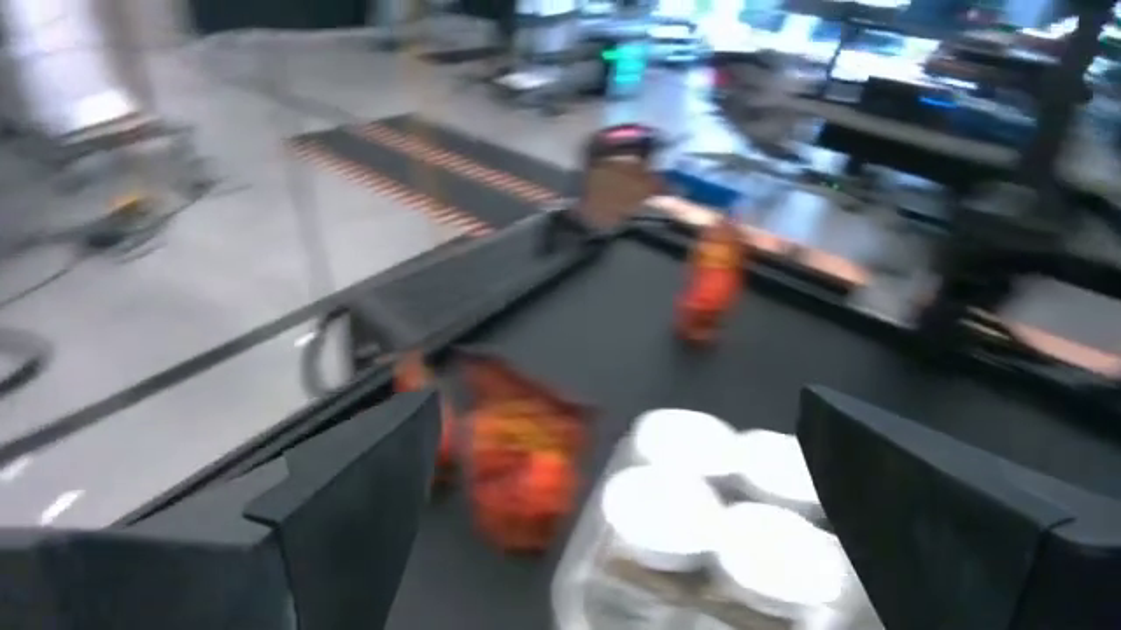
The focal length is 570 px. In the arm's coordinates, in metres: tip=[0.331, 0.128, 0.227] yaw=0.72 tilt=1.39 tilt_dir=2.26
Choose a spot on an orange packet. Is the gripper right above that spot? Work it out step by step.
Orange packet: pixel (517, 448)
Going straight down, the gripper lands: below the image
Offset right in the image ≈ -0.015 m
Offset up in the image ≈ 0.145 m
Image right, in the arm's axes = (cos(yaw), sin(yaw)) = (cos(0.72), sin(0.72)) = (0.752, 0.659)
Image up, in the arm's axes = (-sin(yaw), cos(yaw)) = (-0.659, 0.752)
Move = offset right × image right + offset up × image up = -0.015 × (0.752, 0.659) + 0.145 × (-0.659, 0.752) = (-0.107, 0.099) m
Goal = tip + move = (0.331, 0.128) + (-0.107, 0.099) = (0.224, 0.227) m
Length of the move = √((-0.107)² + 0.099²) = 0.146 m
Lined up (within 0.02 m)? 0.146 ≥ 0.02, so no
